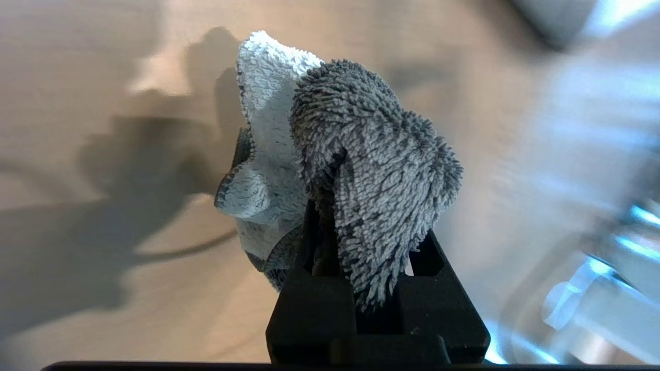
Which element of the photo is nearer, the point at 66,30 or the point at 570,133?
the point at 66,30

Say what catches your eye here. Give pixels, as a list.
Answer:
- cloth [356, 170]

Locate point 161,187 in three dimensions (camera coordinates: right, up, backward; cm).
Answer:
(-12.0, 0.2, -23.5)

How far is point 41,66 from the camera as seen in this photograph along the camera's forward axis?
17.0 centimetres

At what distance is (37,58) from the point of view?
16.8 centimetres

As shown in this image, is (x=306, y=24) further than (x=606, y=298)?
No

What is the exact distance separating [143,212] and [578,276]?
3.947 feet

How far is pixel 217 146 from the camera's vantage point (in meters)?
0.25

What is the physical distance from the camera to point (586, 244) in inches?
37.42

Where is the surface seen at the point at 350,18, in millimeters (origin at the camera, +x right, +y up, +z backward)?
(14, 134, -261)

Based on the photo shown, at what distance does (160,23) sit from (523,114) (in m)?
0.47

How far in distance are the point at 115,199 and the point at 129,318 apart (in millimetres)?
99

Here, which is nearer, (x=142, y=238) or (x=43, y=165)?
(x=43, y=165)

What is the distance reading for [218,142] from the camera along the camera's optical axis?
248 millimetres

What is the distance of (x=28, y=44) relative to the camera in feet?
0.54

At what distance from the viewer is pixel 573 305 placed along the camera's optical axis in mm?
1105

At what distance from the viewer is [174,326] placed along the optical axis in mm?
278

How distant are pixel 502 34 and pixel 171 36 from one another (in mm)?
357
